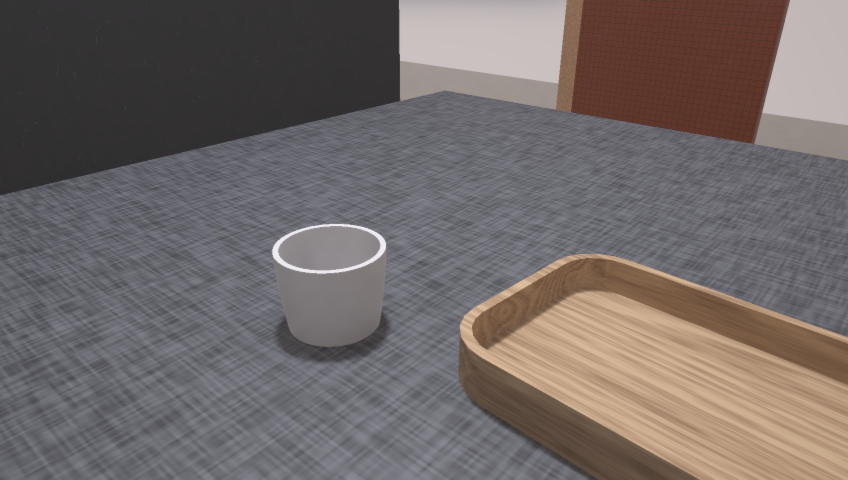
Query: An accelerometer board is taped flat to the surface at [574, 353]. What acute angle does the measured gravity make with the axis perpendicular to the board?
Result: Roughly 0°
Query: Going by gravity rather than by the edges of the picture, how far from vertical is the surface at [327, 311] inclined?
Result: Roughly 5°
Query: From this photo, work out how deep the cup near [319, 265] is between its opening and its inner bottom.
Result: Roughly 4.4 cm
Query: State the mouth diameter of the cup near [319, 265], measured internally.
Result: Roughly 5.9 cm
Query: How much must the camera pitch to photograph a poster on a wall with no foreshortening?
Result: Roughly 25°
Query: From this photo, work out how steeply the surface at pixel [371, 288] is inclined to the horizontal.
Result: Roughly 86°
